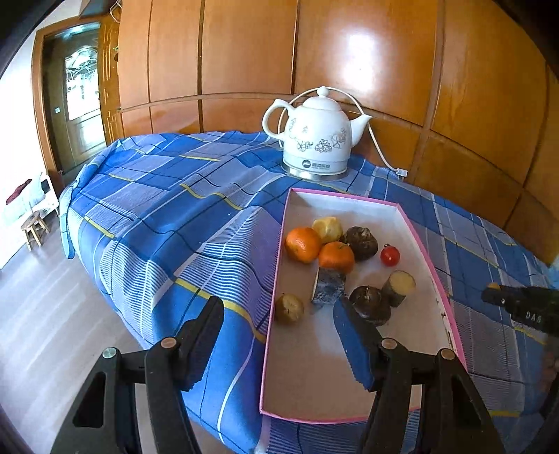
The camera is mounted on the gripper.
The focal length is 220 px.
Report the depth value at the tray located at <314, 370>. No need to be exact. 0.16 m
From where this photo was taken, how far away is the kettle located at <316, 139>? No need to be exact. 0.38 m
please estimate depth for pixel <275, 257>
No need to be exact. 0.25 m
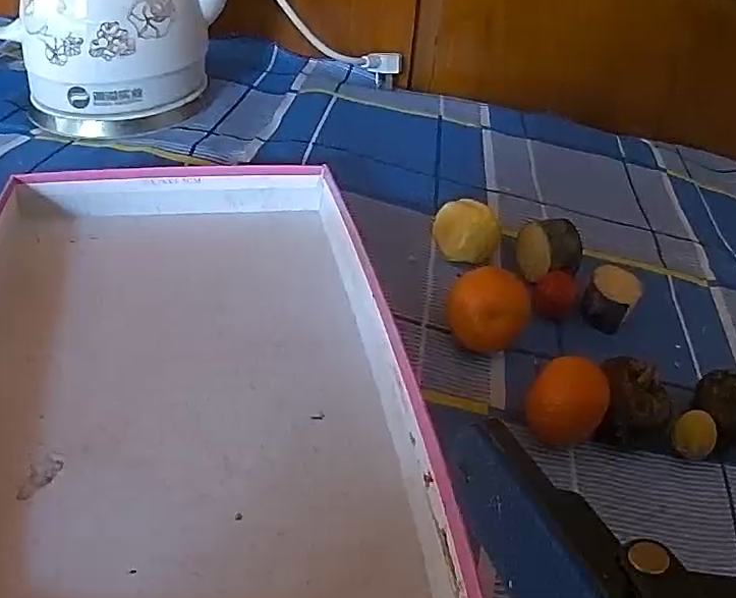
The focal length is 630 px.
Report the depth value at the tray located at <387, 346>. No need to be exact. 0.27 m
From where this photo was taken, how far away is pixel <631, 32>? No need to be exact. 0.54 m
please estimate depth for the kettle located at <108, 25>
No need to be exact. 0.38 m
